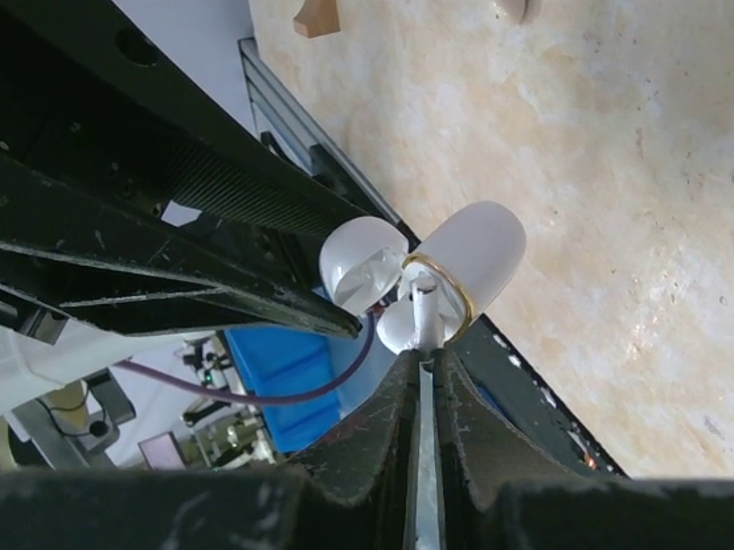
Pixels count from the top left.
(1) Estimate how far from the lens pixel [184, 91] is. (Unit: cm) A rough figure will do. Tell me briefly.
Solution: Relative to the camera, pixel [184, 91] sits at a depth of 14 cm.
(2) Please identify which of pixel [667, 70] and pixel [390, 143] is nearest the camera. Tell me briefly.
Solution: Of the two, pixel [667, 70] and pixel [390, 143], the one nearest the camera is pixel [667, 70].
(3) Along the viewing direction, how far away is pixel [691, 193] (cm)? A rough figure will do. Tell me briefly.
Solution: The depth of pixel [691, 193] is 18 cm.
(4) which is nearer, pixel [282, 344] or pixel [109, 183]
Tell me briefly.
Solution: Of pixel [282, 344] and pixel [109, 183], the camera is closer to pixel [109, 183].
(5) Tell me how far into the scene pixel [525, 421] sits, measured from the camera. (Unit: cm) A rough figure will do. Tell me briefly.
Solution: Along the camera's viewing axis, pixel [525, 421] is 36 cm out.
